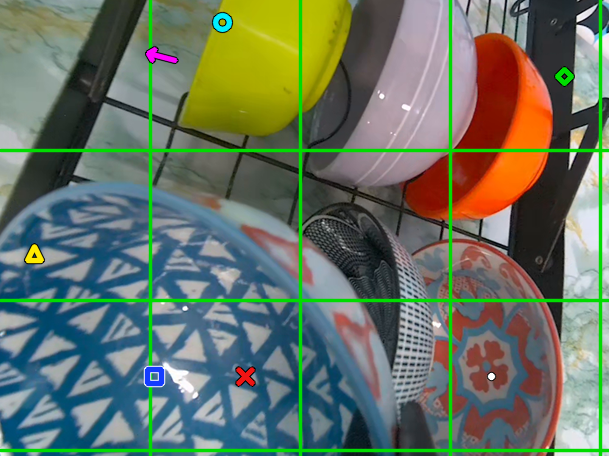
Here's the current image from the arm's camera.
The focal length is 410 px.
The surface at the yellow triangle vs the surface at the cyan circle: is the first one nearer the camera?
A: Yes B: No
A: Yes
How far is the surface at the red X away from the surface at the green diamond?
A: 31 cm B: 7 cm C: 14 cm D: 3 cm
A: 31 cm
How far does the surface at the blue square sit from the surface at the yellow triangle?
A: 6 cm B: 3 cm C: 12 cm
A: 6 cm
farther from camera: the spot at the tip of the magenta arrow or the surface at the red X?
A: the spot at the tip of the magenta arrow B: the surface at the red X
A: the spot at the tip of the magenta arrow
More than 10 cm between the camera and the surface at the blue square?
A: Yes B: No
A: Yes
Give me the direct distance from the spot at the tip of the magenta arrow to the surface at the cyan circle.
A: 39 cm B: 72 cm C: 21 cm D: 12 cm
D: 12 cm
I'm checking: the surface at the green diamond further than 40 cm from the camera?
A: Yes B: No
B: No
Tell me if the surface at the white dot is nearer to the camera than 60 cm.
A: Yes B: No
A: Yes
